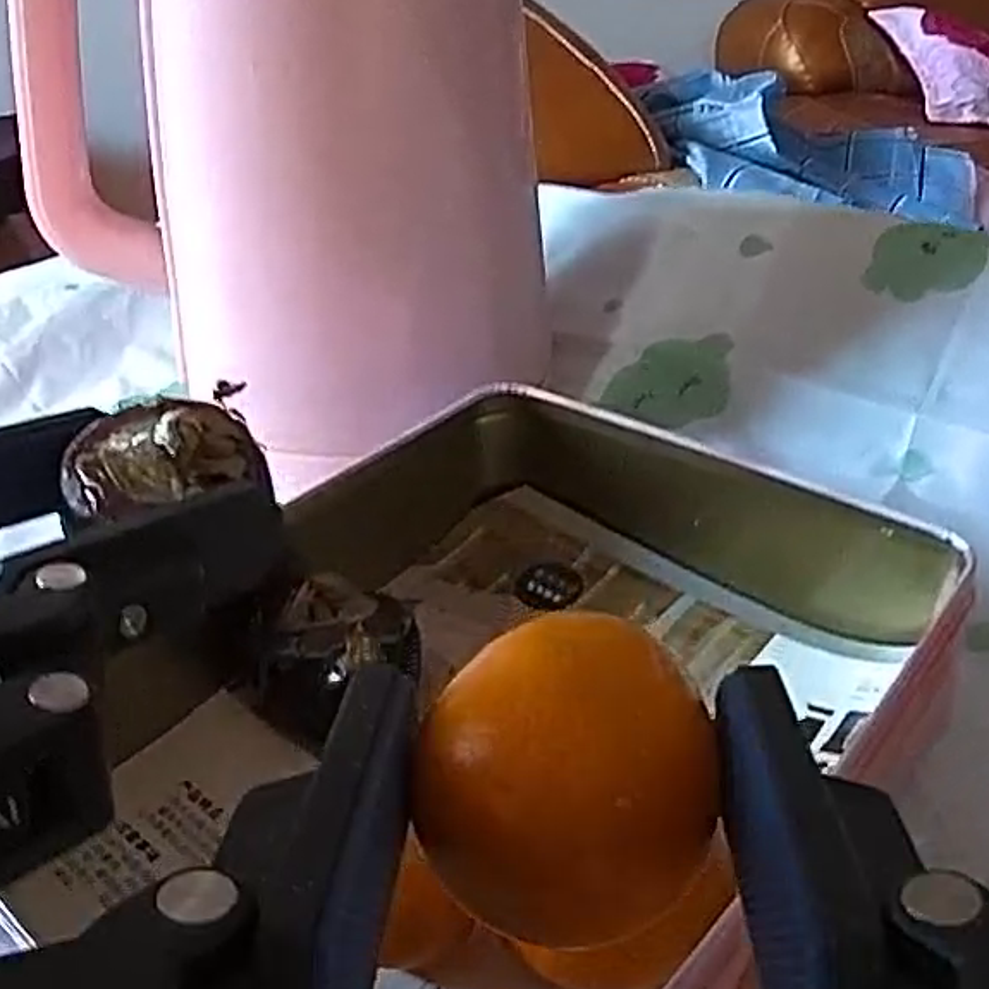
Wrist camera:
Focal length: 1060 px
Suppose the camera faces due south. Is the orange at [568, 757] on the east or west side of the tall pink kettle?
West

Is it untrue that the tall pink kettle is not right of the orange at [568, 757]?
No

Which direction should the orange at [568, 757] be pushed, toward the camera or away from the camera, so it ends up the same distance from the lens as the tall pink kettle?
Away from the camera

